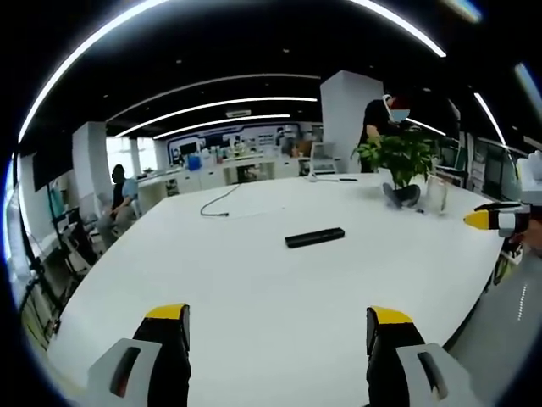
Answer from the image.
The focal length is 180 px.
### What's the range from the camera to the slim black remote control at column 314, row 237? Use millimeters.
425 millimeters.

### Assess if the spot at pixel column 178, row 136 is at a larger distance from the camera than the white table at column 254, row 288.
yes

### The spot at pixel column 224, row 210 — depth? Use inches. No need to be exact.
Somewhere near 27 inches.

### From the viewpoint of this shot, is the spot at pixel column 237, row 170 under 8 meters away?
yes

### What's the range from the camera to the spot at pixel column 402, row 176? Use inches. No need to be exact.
24 inches or so.

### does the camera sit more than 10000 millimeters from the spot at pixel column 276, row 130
no

